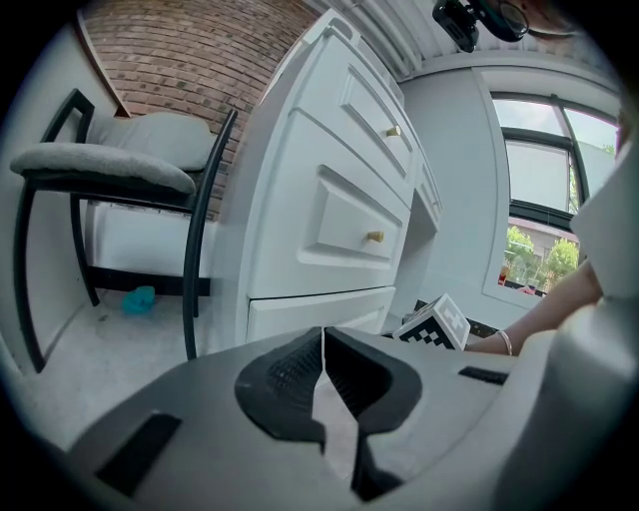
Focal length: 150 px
1. Estimate the distance between the camera and point (362, 316). A rough figure will do. Answer in a sentence.
The distance from the camera to point (362, 316) is 313 mm.
2. Estimate the distance between the camera and point (347, 165). A rough figure will do. Answer in a sentence.
The distance from the camera to point (347, 165) is 196 mm.
3. Estimate the distance between the camera and point (312, 219). A rough figure will do. Answer in a sentence.
The distance from the camera to point (312, 219) is 182 mm.
4. Estimate the distance between the camera and point (352, 273). A rough figure will do. Answer in a sentence.
The distance from the camera to point (352, 273) is 260 mm.
